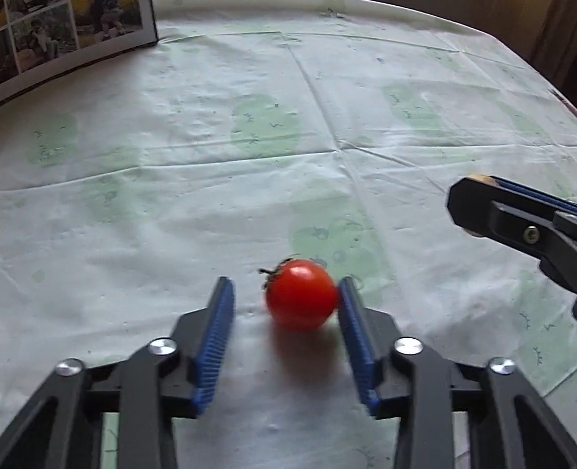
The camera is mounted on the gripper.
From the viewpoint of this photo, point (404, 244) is 15 centimeters away.
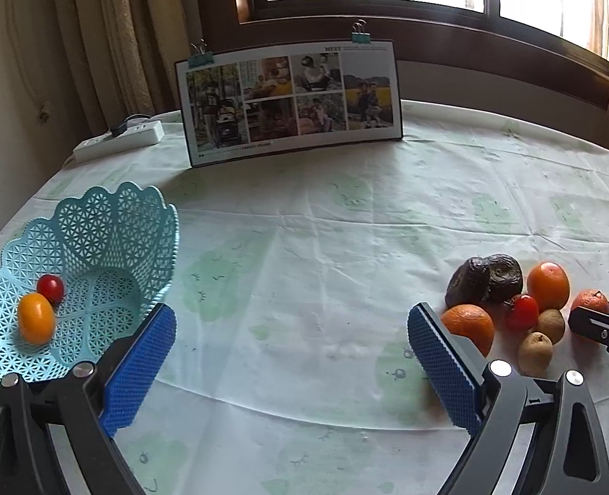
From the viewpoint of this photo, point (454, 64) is 59 centimeters away.
